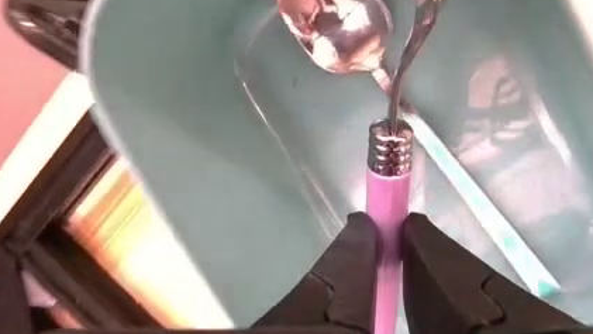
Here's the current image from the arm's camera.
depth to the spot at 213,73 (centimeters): 19.2
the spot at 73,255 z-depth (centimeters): 26.1
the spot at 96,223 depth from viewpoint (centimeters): 26.1
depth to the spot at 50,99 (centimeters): 24.8
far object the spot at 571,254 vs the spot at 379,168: spot at 571,254
